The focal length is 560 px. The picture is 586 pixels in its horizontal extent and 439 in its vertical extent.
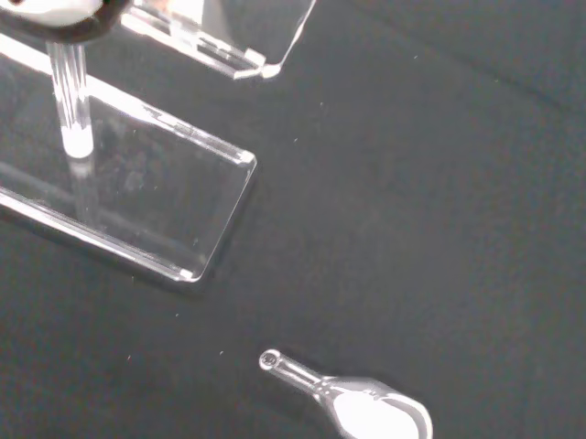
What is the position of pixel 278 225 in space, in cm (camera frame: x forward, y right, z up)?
(36.0, -1.1, -0.3)

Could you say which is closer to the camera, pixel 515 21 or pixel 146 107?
pixel 146 107

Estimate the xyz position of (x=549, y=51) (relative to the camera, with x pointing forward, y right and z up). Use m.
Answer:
(0.504, 0.226, 0.151)

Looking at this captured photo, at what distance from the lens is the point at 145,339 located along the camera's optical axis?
31.0 cm

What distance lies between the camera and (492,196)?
0.42 m

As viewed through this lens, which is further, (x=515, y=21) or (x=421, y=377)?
(x=515, y=21)

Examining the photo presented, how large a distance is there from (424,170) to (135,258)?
0.21 m

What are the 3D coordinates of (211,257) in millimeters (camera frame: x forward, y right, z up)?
(339, -51, -23)

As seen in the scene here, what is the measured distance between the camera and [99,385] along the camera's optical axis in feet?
0.97

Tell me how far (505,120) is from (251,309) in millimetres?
266

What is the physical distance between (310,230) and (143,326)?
121mm

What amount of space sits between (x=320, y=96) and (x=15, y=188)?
0.21 metres

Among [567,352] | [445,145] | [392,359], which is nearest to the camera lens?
[392,359]

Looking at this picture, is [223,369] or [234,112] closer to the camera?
[223,369]

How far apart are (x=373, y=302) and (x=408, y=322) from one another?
0.087 ft

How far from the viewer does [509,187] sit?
427mm

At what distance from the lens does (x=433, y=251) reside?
385 millimetres

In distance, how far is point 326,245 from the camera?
0.36 meters

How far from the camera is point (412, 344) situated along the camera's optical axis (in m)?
0.35

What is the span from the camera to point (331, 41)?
0.44 metres

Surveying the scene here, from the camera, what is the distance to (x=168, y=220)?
0.34 m

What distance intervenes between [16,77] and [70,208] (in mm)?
95

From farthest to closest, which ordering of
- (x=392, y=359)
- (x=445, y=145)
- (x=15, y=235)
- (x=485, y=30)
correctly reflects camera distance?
(x=485, y=30)
(x=445, y=145)
(x=392, y=359)
(x=15, y=235)
